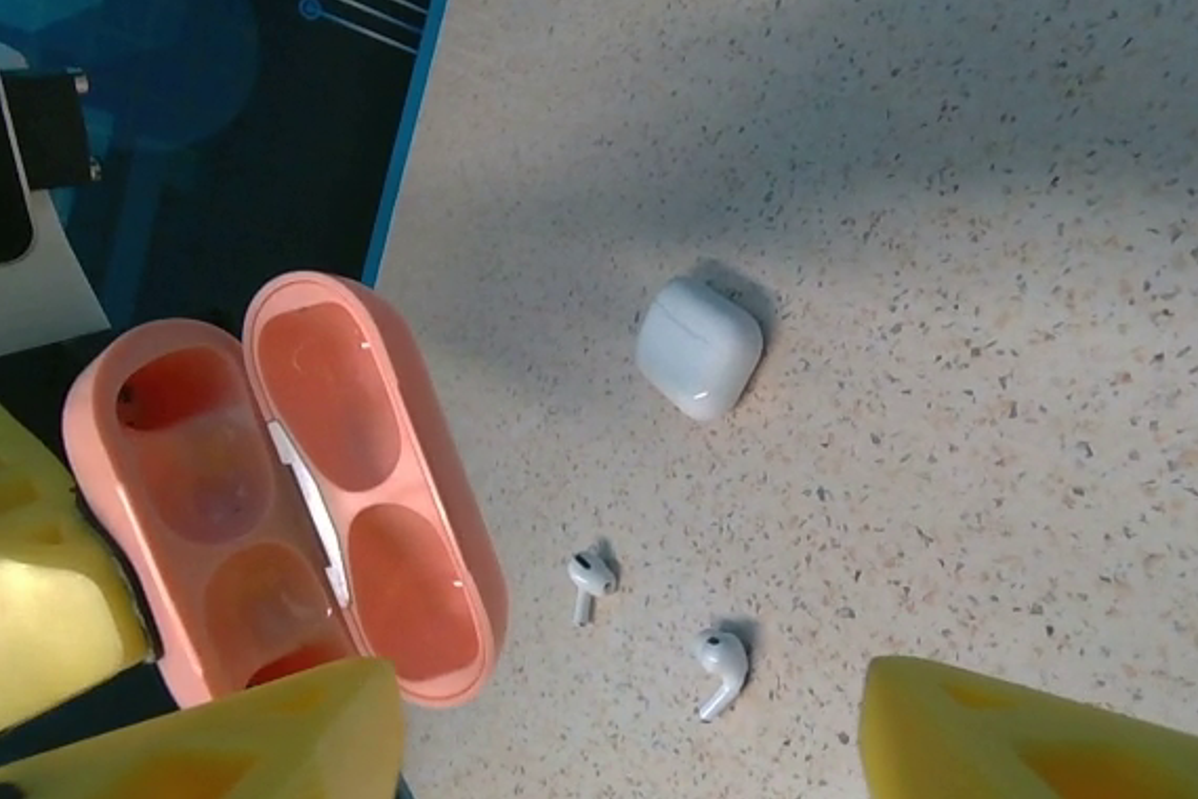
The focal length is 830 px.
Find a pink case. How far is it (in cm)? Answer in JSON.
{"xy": [181, 415], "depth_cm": 11.7}
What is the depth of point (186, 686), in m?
0.107
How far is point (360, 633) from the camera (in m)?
0.118
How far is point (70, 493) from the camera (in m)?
0.119
